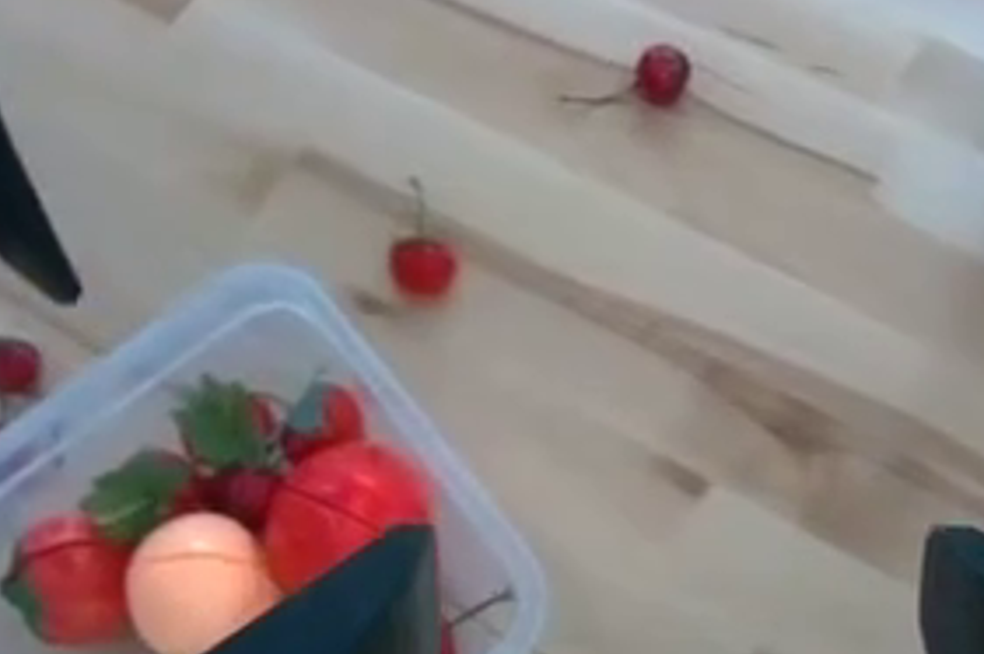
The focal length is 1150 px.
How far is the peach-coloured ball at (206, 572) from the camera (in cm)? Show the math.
Physical size ~ 4.4 cm
Edge pixels: (134, 623), (252, 541)
Size in pixels = sqrt((252 - 134)**2 + (623 - 541)**2) = 144 px
Distance = focal length * physical size / size in pixels = 1150 * 4.4 / 144 = 35.1 cm
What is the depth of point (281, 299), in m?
0.39
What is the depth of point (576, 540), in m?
0.42
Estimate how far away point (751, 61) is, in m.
0.49
